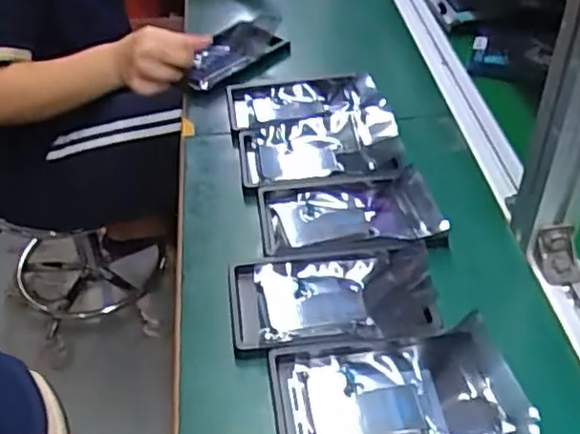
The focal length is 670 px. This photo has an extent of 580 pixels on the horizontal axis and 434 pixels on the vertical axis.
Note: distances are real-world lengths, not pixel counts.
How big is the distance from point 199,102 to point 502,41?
396 millimetres

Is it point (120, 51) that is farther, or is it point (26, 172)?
point (26, 172)

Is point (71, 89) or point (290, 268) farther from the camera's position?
point (71, 89)

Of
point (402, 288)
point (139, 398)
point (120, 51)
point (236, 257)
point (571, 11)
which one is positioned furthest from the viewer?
point (139, 398)

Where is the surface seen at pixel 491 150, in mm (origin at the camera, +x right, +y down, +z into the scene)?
(252, -84, 857)

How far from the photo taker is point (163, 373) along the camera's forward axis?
4.649 feet

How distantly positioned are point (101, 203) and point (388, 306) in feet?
2.37

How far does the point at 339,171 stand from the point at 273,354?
0.22 m

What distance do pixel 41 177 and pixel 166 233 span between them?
17.56 inches

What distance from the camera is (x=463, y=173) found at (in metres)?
0.68

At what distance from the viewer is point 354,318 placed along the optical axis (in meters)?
0.54

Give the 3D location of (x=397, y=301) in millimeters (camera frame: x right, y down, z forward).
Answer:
(82, 65, 526)

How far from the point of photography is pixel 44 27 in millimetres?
887

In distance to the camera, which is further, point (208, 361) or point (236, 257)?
point (236, 257)

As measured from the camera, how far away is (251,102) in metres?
0.77

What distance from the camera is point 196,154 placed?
723 millimetres

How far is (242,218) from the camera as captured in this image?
24.87 inches

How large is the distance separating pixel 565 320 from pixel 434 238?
0.12 meters

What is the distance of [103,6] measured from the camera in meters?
0.93

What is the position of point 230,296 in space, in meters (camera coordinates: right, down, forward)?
(-0.050, 0.066, 0.562)

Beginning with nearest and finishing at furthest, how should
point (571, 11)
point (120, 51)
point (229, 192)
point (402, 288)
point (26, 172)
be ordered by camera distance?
1. point (571, 11)
2. point (402, 288)
3. point (229, 192)
4. point (120, 51)
5. point (26, 172)

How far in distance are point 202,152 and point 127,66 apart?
0.536 ft

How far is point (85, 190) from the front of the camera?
105.8cm
